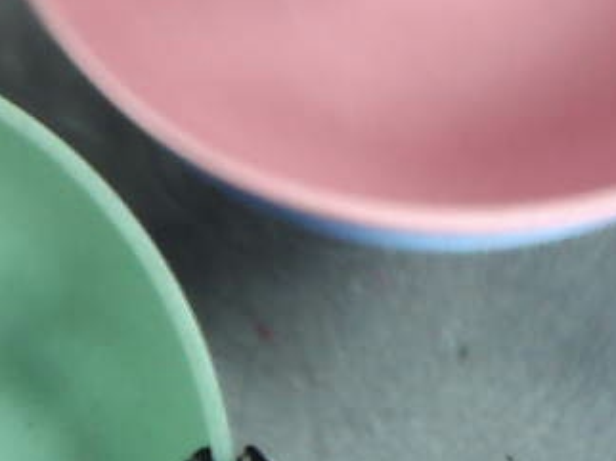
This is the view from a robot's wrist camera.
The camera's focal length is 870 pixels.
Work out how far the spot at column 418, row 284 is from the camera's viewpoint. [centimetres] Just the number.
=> 22.3
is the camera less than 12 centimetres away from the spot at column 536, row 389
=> no
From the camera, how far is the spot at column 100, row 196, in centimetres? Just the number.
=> 14.2
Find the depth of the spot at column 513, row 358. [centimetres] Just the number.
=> 21.8
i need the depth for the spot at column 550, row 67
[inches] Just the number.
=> 7.8
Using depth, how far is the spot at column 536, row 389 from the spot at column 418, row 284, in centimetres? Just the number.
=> 3.8
